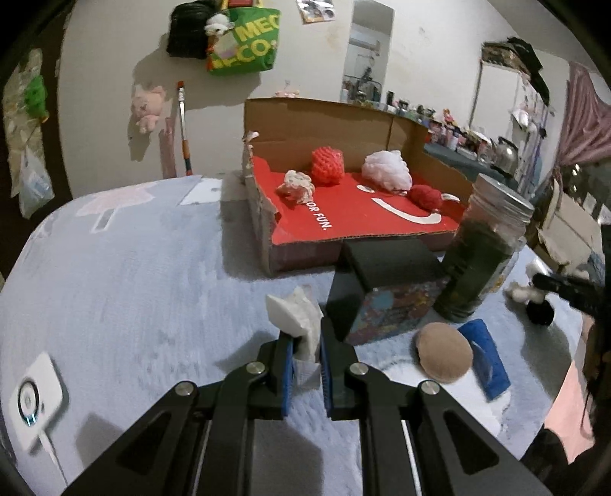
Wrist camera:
farther target (the point at 122,180, the point at 376,157) - the point at 122,180
the point at 451,177 camera range - 0.35 meters
Euclidean the point at 124,273–the point at 122,180 - 1.33 meters
camera depth of the point at 124,273 - 0.18 meters
camera-nearest of the point at 207,120 and the point at 222,306 - the point at 222,306
distance camera to the point at 479,202 - 0.14 meters
line length the point at 222,306 to the point at 376,157 - 0.36 meters
